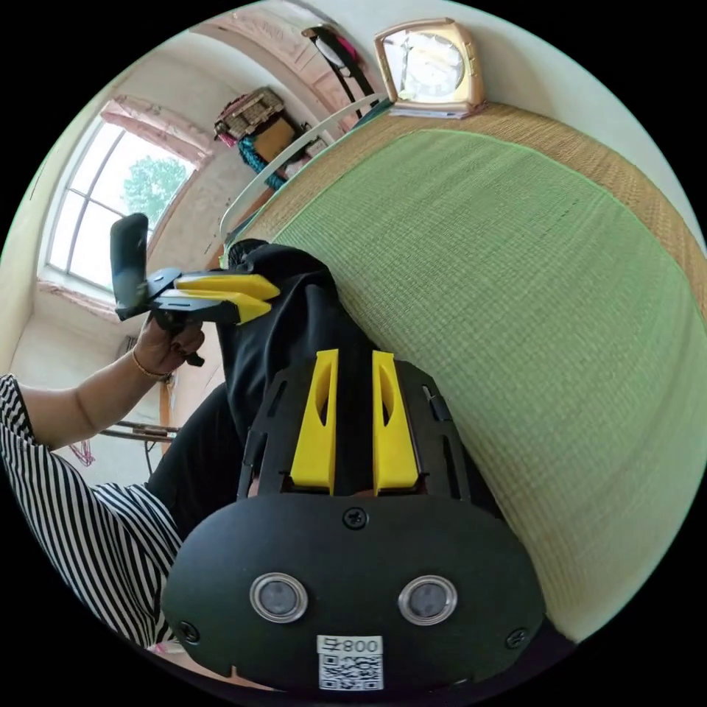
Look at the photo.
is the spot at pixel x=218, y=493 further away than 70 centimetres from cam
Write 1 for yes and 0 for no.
0

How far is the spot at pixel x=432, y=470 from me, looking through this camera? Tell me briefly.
6.1 centimetres, roughly.

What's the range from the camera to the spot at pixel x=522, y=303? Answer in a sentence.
It's 16.6 centimetres away.

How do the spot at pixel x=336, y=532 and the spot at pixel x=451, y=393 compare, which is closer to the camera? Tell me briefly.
the spot at pixel x=336, y=532

